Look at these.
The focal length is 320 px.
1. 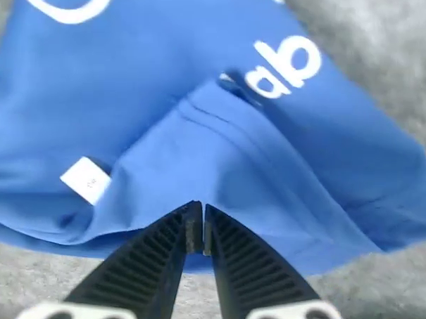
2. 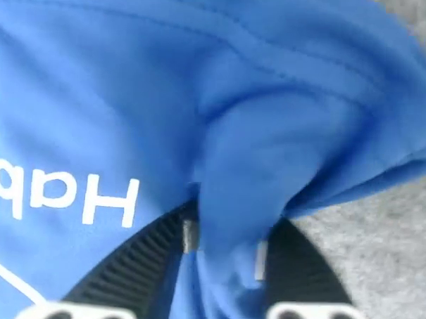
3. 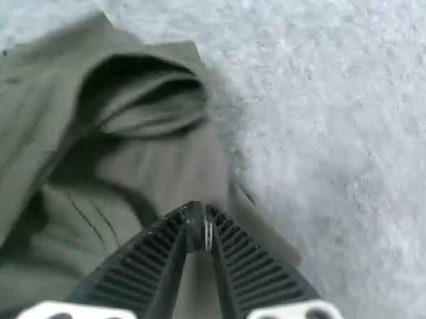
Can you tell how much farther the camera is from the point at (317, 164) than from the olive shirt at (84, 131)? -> 0.044 m
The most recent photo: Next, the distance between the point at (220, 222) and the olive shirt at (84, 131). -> 0.075 m
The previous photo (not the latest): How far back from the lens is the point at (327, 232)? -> 0.111 m
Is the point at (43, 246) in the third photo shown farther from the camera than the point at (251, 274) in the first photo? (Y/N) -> Y
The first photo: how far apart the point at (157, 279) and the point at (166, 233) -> 0.021 m
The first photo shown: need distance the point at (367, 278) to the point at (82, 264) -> 0.177 m
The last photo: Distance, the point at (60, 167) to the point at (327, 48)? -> 0.165 m
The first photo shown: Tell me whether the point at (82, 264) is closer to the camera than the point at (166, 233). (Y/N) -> N
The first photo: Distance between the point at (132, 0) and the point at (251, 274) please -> 0.095 m
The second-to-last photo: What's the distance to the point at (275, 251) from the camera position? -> 0.099 m
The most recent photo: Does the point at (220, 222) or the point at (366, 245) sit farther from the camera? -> the point at (366, 245)
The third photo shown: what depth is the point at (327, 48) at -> 0.196 m
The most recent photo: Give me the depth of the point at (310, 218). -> 0.187 m
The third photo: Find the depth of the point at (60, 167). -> 0.149 m
